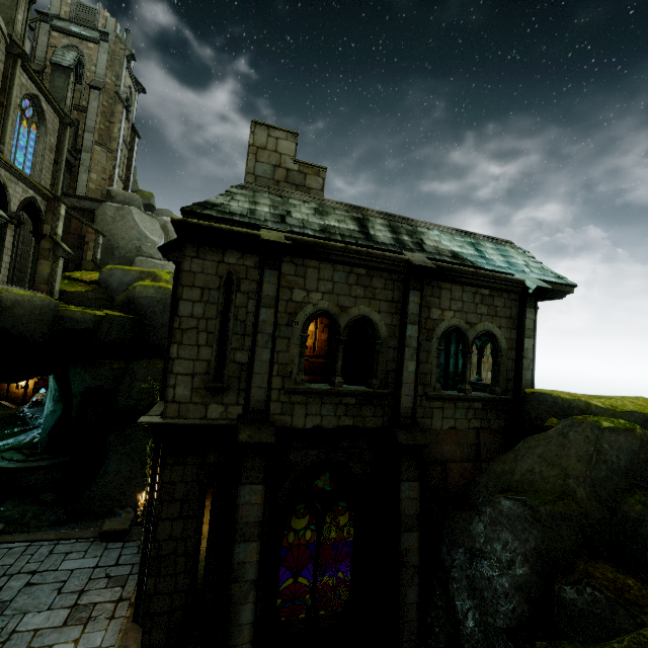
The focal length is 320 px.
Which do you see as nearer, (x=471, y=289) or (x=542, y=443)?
(x=542, y=443)

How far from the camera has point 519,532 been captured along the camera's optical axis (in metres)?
6.22

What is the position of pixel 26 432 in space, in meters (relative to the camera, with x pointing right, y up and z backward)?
(-18.59, -6.81, -20.27)

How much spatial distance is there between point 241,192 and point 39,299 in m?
11.7

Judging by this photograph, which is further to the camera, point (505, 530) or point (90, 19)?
point (90, 19)

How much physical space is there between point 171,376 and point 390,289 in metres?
5.53

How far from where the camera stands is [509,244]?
36.8 feet

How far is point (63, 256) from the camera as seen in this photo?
18.1m

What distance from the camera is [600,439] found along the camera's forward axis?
6.14 m

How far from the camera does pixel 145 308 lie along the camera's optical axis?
1900cm

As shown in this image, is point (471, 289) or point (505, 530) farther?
point (471, 289)

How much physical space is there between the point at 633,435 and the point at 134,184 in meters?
42.9

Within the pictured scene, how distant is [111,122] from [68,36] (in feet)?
22.3

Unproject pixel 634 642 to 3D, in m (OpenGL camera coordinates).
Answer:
(2.75, -2.82, -2.87)

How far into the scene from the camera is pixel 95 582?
941 cm

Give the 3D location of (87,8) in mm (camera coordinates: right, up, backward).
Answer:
(-20158, 26891, -27625)

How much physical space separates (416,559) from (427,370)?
442 centimetres

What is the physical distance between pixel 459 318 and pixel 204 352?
6668mm

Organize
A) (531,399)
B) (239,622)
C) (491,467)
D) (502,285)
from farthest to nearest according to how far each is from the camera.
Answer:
(502,285), (531,399), (491,467), (239,622)

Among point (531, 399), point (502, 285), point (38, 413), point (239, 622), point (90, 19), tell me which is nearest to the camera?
point (239, 622)

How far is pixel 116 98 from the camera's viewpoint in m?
28.0

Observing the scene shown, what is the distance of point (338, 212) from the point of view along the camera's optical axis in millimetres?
9133

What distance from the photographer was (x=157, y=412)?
24.0 ft
